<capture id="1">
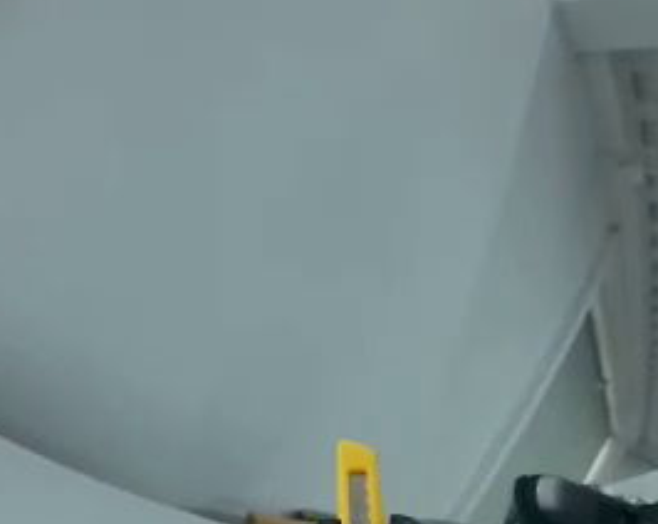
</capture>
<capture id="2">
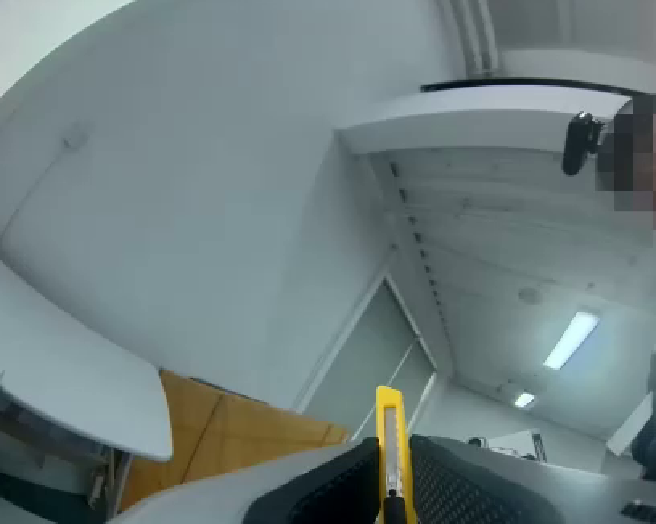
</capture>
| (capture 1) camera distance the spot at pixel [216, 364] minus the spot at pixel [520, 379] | -27.8 inches |
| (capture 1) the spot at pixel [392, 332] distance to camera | 35.2 inches |
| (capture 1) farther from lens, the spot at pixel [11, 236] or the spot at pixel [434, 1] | the spot at pixel [434, 1] |
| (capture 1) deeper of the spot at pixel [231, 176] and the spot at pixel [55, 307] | the spot at pixel [231, 176] |
